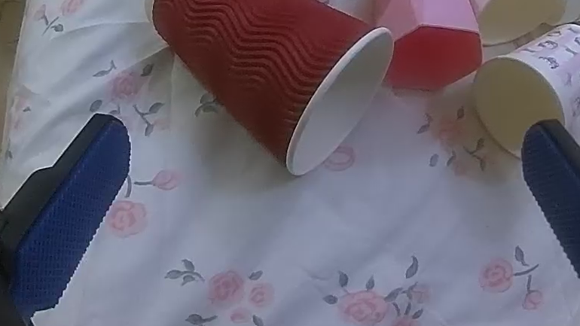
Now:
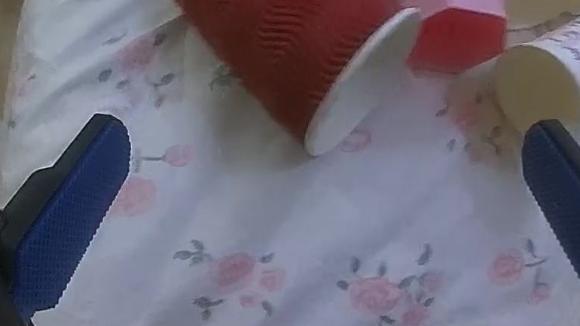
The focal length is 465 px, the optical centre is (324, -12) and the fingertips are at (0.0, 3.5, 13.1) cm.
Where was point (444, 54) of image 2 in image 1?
[420, 72]
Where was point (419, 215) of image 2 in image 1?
[407, 228]
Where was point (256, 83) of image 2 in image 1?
[238, 108]
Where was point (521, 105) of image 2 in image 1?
[501, 118]
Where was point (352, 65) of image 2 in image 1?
[326, 85]
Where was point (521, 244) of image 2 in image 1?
[510, 253]
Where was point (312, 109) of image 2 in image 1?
[290, 130]
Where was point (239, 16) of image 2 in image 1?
[219, 45]
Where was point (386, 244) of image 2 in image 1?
[374, 257]
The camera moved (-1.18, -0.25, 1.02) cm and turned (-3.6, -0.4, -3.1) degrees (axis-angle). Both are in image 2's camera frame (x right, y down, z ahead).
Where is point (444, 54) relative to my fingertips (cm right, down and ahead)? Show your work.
Same point in image 1: (420, 72)
Lens distortion: small
With the camera's turn undone = (420, 72) rotated by (3.6, 0.4, 3.1) degrees = (419, 47)
Parallax in x = 419 - 444 = -25 px
Pixels from centre = 419 - 324 = 95 px
Depth = (focal length · move right - pixels from centre · move ahead) / parallax = (465 · (-1.18) - 95 · 1.02) / (-25) = (-548.7 - 96.9) / (-25) = -645.6 / (-25) = 25.8 cm
Right of the camera ≈ 6.9 cm
Down from the camera ≈ 3.8 cm
Offset = (right, down, depth) - fingertips = (6.9, 3.8, 25.8) - (0.0, 3.5, 13.1) = (6.9, 0.3, 12.7) cm
Would the fingertips close on that exact spot? no
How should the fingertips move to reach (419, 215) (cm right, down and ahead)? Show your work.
Same point in image 1: (407, 228)
Lens distortion: too large to triangulate
Depth by eye ≈ 22.6 cm
Right of the camera ≈ 5.2 cm
Down from the camera ≈ 12.3 cm
Offset = (right, down, depth) - fingertips = (5.2, 12.3, 22.6) - (0.0, 3.5, 13.1) = (5.2, 8.8, 9.5) cm
Would the fingertips close on that exact spot? no
